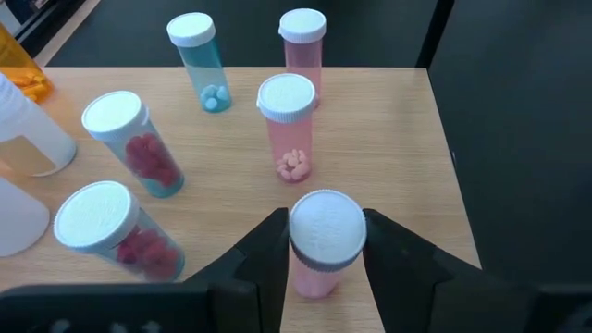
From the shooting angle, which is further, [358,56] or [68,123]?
[358,56]

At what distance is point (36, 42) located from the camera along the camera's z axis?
13.37 inches

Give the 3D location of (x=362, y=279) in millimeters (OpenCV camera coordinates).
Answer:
(29, 51, 137)

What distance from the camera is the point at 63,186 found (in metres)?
0.177

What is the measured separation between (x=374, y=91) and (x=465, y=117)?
0.094m

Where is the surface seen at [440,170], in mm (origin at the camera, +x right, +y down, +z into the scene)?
(81, 1, 170)

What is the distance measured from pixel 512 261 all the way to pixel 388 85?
0.443 feet

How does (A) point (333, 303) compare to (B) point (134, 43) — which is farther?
(B) point (134, 43)

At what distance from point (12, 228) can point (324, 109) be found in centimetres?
18.4

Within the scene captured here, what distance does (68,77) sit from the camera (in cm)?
23.5

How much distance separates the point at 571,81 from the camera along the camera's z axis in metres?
0.270

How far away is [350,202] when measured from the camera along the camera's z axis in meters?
0.091

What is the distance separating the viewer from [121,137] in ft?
0.426

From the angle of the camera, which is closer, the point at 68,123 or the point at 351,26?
the point at 68,123

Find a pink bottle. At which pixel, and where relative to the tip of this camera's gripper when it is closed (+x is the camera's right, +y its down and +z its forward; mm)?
(319, 250), offset (-4, 3, -28)

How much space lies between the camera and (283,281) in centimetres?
8.9

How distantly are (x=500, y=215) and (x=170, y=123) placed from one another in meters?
0.226

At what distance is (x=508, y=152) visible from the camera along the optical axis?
0.223 m
